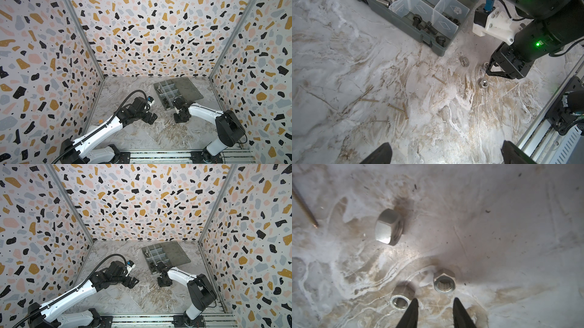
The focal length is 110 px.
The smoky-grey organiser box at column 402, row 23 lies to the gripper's left.
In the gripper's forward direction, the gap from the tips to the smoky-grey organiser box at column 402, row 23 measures 246 mm.
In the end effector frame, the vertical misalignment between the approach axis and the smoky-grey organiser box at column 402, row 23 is 90 mm up.
